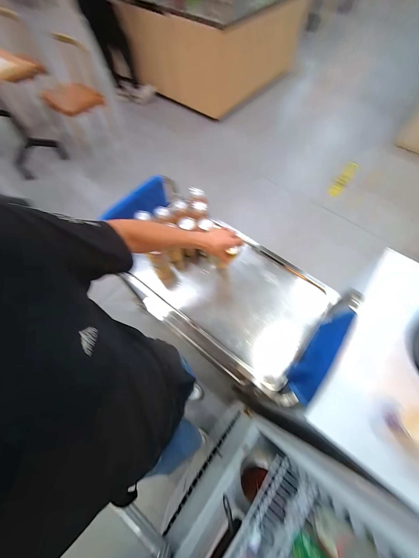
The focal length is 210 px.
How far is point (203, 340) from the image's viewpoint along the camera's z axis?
4.179 feet

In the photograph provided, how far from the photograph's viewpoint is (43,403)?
1.358 feet

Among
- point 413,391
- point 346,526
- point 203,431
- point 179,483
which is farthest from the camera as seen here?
point 203,431

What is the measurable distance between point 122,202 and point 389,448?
103.5cm

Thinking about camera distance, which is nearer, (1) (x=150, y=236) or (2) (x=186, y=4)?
(1) (x=150, y=236)

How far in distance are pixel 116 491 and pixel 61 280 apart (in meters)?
0.399

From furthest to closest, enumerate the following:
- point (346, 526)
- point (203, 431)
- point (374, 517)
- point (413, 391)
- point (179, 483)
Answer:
point (203, 431) → point (179, 483) → point (413, 391) → point (346, 526) → point (374, 517)

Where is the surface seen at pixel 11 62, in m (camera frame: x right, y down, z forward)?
(-1.426, -1.560, 1.519)

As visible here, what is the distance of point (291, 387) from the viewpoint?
0.585 meters

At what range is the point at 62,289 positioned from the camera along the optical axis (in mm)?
424

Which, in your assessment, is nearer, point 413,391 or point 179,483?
point 413,391

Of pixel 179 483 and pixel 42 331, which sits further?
pixel 179 483

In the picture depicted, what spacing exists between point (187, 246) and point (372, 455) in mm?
641

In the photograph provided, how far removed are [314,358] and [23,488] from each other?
0.675m

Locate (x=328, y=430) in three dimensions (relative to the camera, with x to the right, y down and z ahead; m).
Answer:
(0.288, 0.368, 0.510)

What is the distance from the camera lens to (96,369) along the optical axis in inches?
18.27

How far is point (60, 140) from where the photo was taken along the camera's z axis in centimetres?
202.3

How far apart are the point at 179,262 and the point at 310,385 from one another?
589 millimetres

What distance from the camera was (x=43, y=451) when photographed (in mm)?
384

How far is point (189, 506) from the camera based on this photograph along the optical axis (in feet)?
2.648

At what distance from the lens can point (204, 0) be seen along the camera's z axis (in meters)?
1.643

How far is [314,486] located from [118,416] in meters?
0.479

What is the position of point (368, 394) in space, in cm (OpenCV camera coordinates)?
(40.0, 29.1, 53.2)
